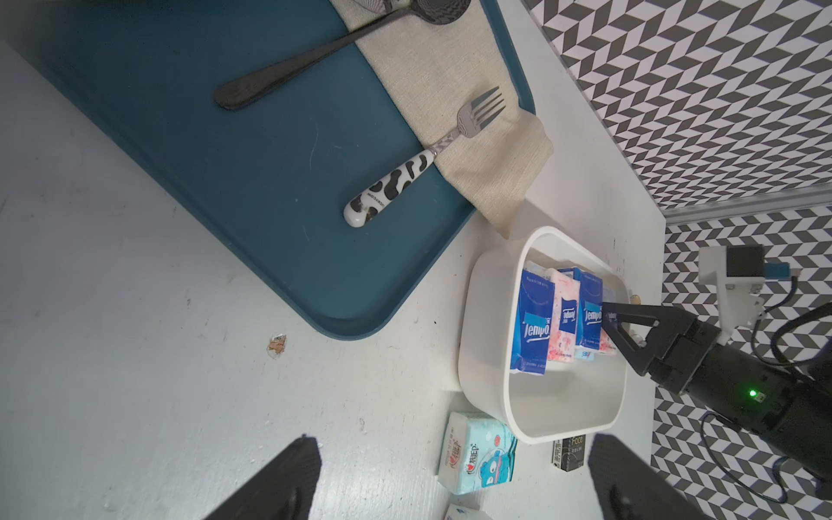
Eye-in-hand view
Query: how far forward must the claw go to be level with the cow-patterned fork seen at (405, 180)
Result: 6.1 in
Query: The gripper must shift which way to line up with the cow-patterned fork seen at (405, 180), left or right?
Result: left
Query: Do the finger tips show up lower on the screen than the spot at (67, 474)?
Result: no
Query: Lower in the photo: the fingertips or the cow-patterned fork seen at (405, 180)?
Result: the fingertips
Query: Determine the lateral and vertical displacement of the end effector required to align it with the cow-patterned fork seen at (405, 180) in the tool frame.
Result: 0.8 in left, then 1.9 in up
